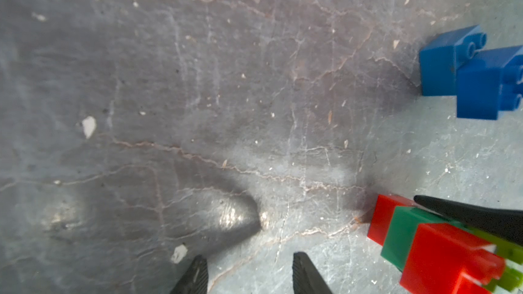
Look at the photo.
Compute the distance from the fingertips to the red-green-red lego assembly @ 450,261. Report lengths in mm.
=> 101 mm
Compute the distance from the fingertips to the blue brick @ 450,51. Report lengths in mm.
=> 169 mm
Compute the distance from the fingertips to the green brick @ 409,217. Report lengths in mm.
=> 106 mm
